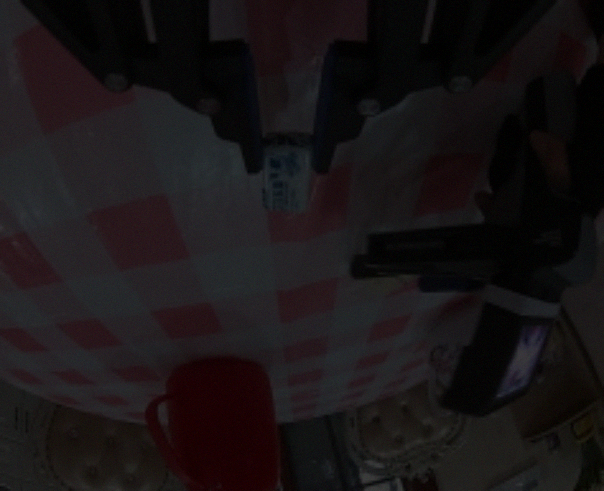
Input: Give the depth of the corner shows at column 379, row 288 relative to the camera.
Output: approx. 0.291 m
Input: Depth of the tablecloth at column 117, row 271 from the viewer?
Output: approx. 0.192 m
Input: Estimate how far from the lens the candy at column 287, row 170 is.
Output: approx. 0.120 m
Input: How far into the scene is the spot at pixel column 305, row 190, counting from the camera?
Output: approx. 0.127 m
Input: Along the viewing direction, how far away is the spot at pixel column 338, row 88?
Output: approx. 0.075 m
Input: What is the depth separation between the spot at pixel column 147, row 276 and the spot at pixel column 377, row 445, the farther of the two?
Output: approx. 0.799 m
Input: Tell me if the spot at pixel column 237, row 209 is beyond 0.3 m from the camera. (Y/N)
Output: N
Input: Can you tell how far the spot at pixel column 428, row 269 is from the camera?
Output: approx. 0.160 m
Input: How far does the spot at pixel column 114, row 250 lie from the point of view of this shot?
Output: approx. 0.177 m
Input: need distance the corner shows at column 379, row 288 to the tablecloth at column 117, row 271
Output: approx. 0.233 m
